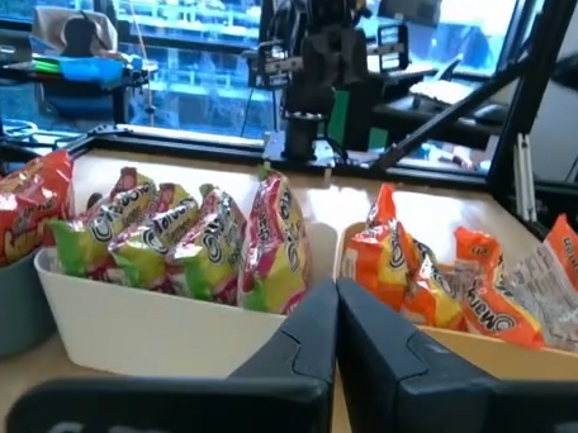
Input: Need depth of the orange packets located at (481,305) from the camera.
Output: Approximately 262 mm.
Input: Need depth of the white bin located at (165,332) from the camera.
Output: Approximately 257 mm.
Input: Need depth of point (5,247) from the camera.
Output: Approximately 258 mm.
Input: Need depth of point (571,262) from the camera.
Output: Approximately 295 mm.
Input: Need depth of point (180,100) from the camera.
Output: Approximately 3130 mm.
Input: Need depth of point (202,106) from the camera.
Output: Approximately 3153 mm.
